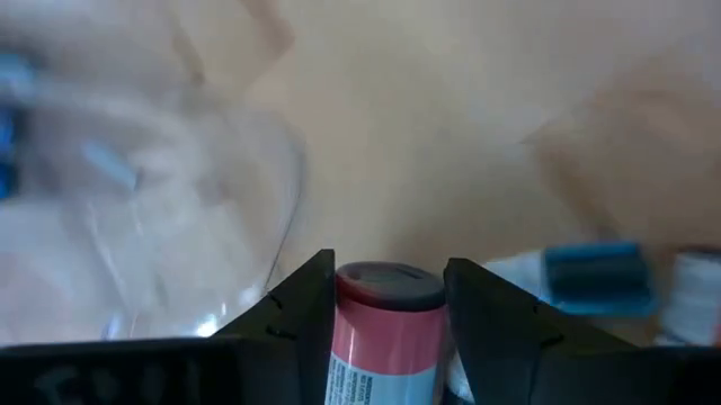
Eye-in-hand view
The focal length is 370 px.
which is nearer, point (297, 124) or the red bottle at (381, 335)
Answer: the red bottle at (381, 335)
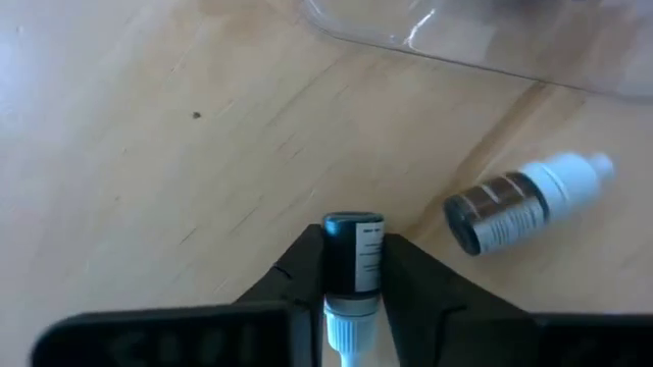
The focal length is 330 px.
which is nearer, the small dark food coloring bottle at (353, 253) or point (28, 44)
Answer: the small dark food coloring bottle at (353, 253)
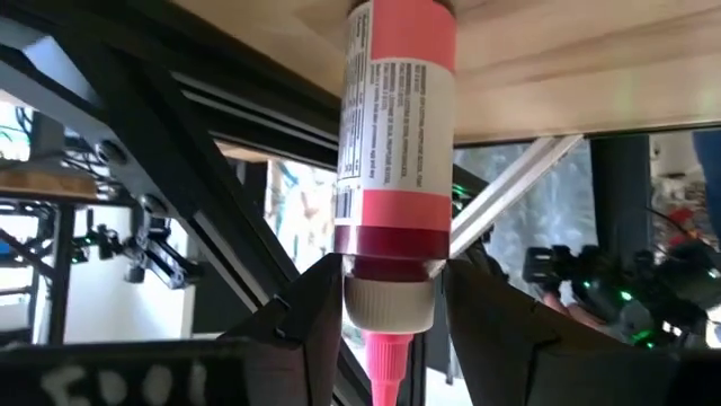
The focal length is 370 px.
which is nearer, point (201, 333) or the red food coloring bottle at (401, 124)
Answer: the red food coloring bottle at (401, 124)
